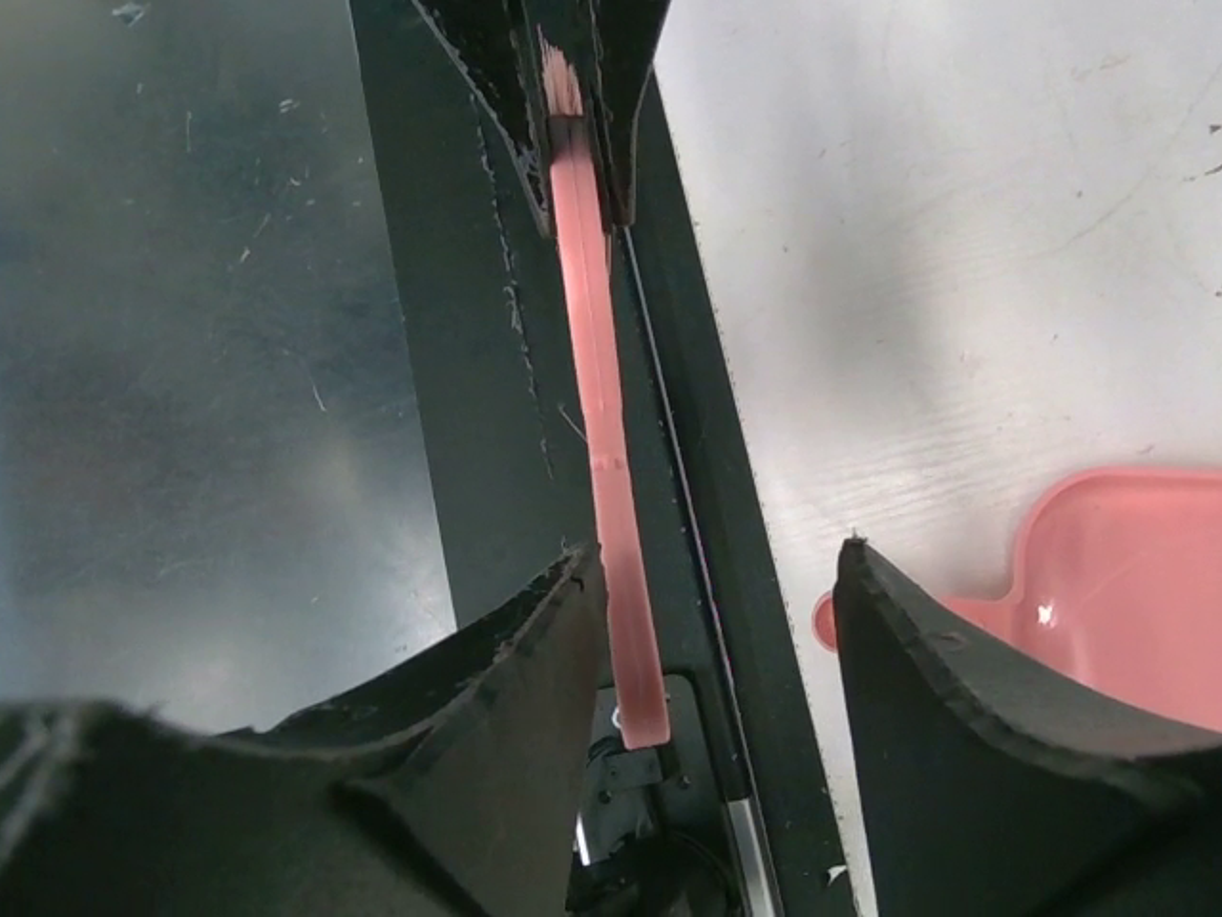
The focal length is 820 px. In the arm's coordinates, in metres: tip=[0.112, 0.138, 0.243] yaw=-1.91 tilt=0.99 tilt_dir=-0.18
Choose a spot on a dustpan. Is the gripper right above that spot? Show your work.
Dustpan: at (1184, 593)
Spot straight below the gripper: (841, 546)
Error right in the image ≈ 0.141 m
Error up in the image ≈ -0.019 m
Image right, in the arm's axes = (cos(yaw), sin(yaw)) = (cos(-1.91), sin(-1.91)) = (-0.333, -0.943)
Image up, in the arm's axes = (-sin(yaw), cos(yaw)) = (0.943, -0.333)
Move = error right * image right + error up * image up = 0.141 * (-0.333, -0.943) + (-0.019) * (0.943, -0.333) = (-0.065, -0.127) m
New position = tip + move = (0.112, 0.138) + (-0.065, -0.127) = (0.047, 0.011) m
Length of the move = sqrt((-0.065)^2 + (-0.127)^2) = 0.143 m
Lined up (within 0.02 m)? 0.143 >= 0.02, so no
